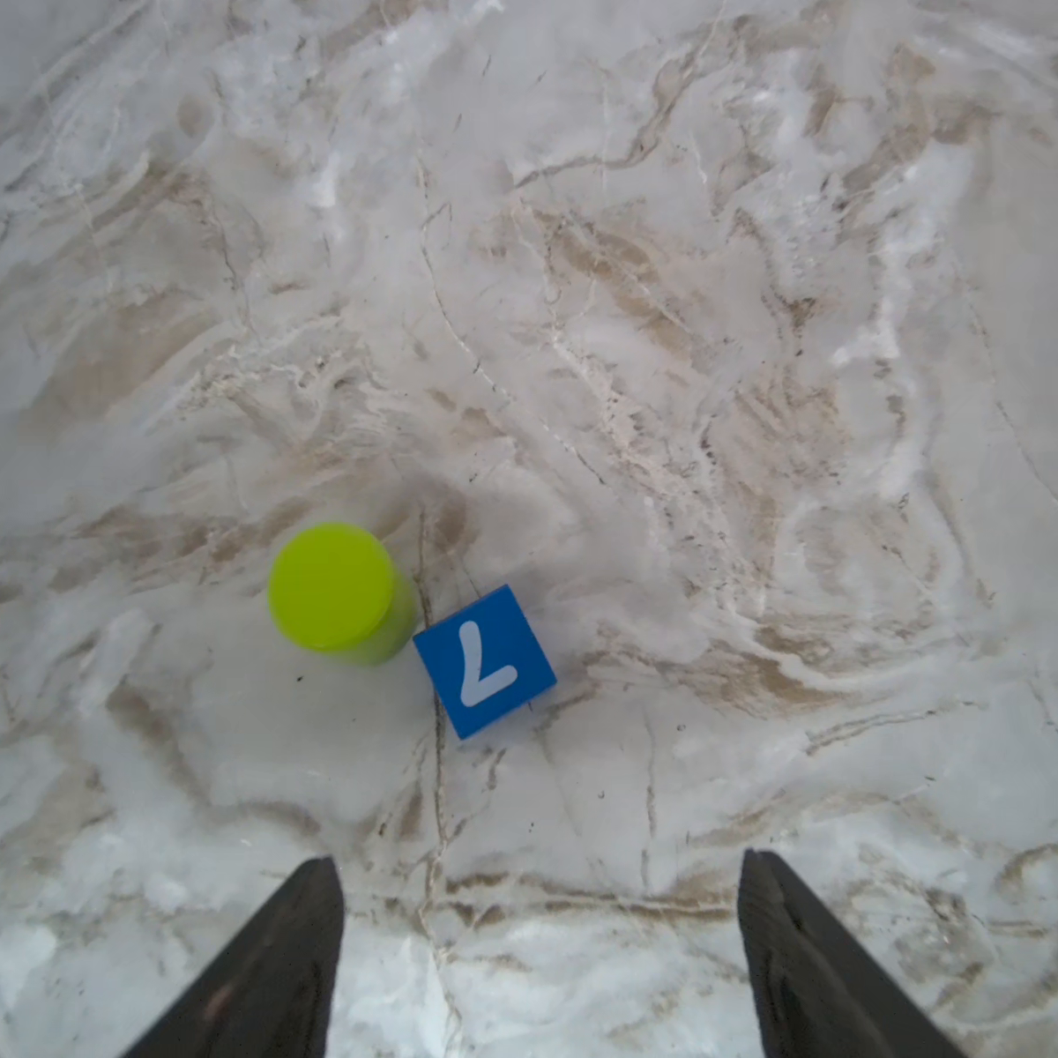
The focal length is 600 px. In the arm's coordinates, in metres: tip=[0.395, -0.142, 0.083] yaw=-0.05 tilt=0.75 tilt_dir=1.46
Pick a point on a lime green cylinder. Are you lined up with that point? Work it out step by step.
Lime green cylinder: pixel (339, 592)
Going straight down, the gripper lands at: (524, 833)
Gap right in the picture ~ -0.045 m
Gap up in the picture ~ 0.055 m
Picture right, in the arm's axes = (cos(yaw), sin(yaw)) = (cos(-0.05), sin(-0.05)) = (0.999, -0.050)
Picture up, in the arm's axes = (-sin(yaw), cos(yaw)) = (0.050, 0.999)
Move = gap right * picture right + gap up * picture up = -0.045 * (0.999, -0.050) + 0.055 * (0.050, 0.999) = (-0.042, 0.057) m
Goal = tip + move = (0.395, -0.142) + (-0.042, 0.057) = (0.353, -0.085) m
Distance to move = sqrt((-0.042)**2 + 0.057**2) = 0.071 m
Lined up (within 0.02 m)? 0.071 >= 0.02, so no
